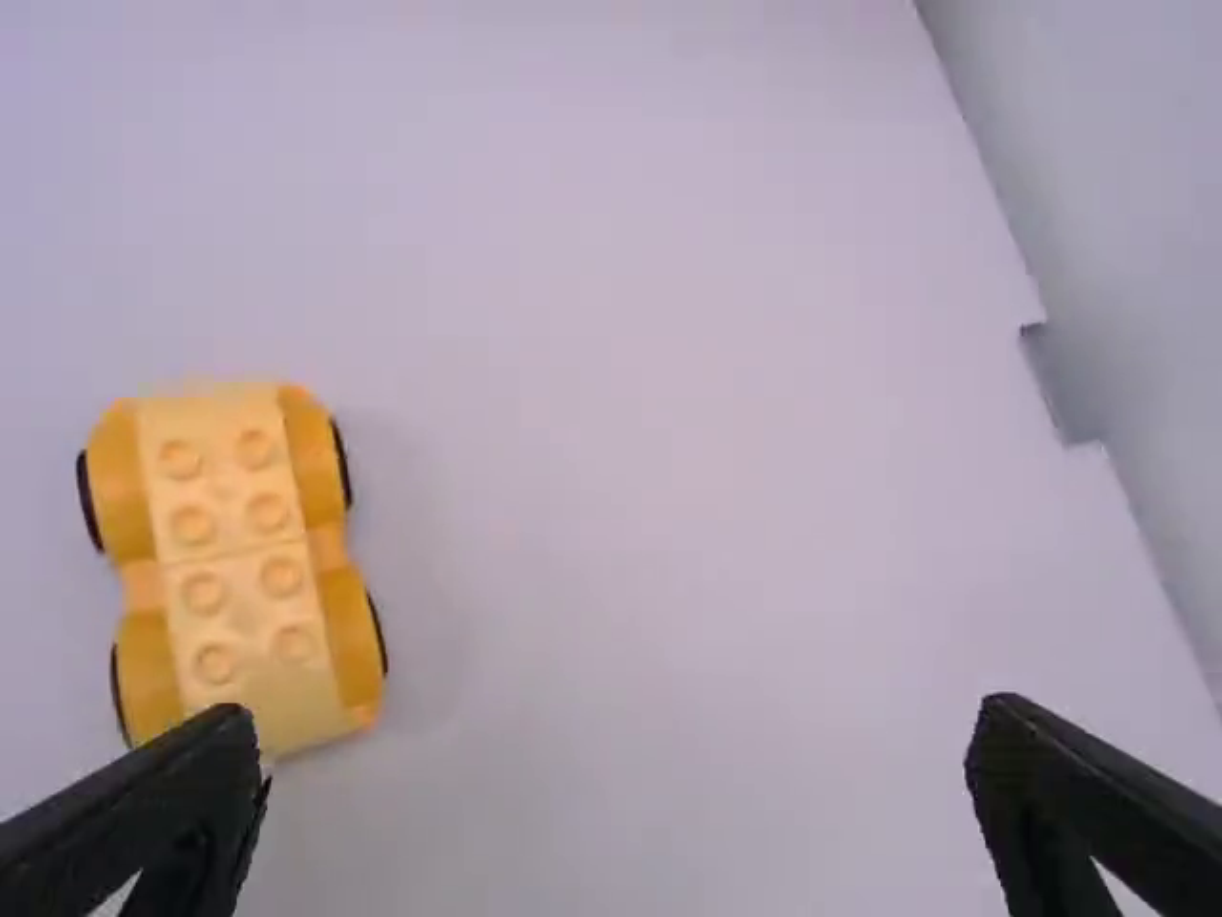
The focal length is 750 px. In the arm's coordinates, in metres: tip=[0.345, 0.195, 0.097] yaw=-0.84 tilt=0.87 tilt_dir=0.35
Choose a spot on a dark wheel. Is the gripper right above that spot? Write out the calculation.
Dark wheel: at (83, 467)
Going straight down, the gripper lands at: (428, 737)
Gap right in the image ≈ -0.090 m
Gap up in the image ≈ 0.061 m
Image right, in the arm's axes = (cos(yaw), sin(yaw)) = (cos(-0.84), sin(-0.84)) = (0.667, -0.745)
Image up, in the arm's axes = (-sin(yaw), cos(yaw)) = (0.745, 0.667)
Move = gap right * image right + gap up * image up = -0.090 * (0.667, -0.745) + 0.061 * (0.745, 0.667) = (-0.015, 0.108) m
New position = tip + move = (0.345, 0.195) + (-0.015, 0.108) = (0.330, 0.303) m
Length of the move = sqrt((-0.015)^2 + 0.108^2) = 0.109 m
Lined up (within 0.02 m)? 0.109 >= 0.02, so no
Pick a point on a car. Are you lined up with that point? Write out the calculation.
Car: at (214, 488)
Going straight down, the gripper lands at: (428, 737)
Gap right in the image ≈ -0.061 m
Gap up in the image ≈ 0.055 m
Image right, in the arm's axes = (cos(yaw), sin(yaw)) = (cos(-0.84), sin(-0.84)) = (0.667, -0.745)
Image up, in the arm's axes = (-sin(yaw), cos(yaw)) = (0.745, 0.667)
Move = gap right * image right + gap up * image up = -0.061 * (0.667, -0.745) + 0.055 * (0.745, 0.667) = (0.000, 0.082) m
New position = tip + move = (0.345, 0.195) + (0.000, 0.082) = (0.345, 0.277) m
Length of the move = sqrt(0.000^2 + 0.082^2) = 0.082 m
Lined up (within 0.02 m)? 0.082 >= 0.02, so no
